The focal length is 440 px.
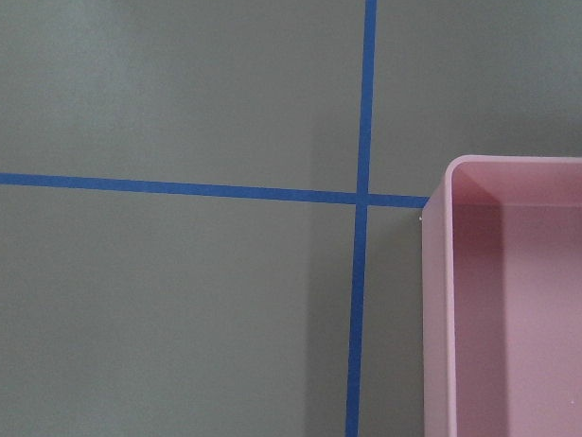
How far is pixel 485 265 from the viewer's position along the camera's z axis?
355mm

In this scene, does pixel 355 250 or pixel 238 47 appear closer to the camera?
pixel 355 250

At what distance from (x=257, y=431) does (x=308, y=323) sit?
9.3cm

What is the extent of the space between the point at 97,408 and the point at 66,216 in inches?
6.39

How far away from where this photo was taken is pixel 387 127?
1.246ft

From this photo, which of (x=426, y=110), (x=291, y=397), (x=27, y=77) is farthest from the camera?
(x=27, y=77)

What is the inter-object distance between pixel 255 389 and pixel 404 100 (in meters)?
0.27

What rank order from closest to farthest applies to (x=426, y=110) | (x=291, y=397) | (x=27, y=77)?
(x=291, y=397)
(x=426, y=110)
(x=27, y=77)

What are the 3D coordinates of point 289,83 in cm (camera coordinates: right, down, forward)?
(-0.2, -11.9, 39.0)

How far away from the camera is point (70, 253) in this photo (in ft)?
1.24

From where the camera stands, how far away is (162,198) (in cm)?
38.1

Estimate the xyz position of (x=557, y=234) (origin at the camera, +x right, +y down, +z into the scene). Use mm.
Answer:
(218, 13, 356)

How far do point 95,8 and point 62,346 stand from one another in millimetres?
306

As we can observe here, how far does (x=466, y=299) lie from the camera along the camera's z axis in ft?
1.16

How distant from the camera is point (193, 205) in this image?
0.38 m

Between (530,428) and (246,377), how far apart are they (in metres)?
0.22

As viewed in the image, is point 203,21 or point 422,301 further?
point 203,21

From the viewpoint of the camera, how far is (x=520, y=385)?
0.34 m

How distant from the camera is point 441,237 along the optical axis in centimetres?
27.7

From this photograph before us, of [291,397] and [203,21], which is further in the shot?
[203,21]

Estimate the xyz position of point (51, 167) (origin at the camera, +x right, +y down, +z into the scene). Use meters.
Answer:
(-0.211, -0.045, 0.391)

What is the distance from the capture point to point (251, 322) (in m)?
0.36

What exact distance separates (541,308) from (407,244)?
11.6 centimetres
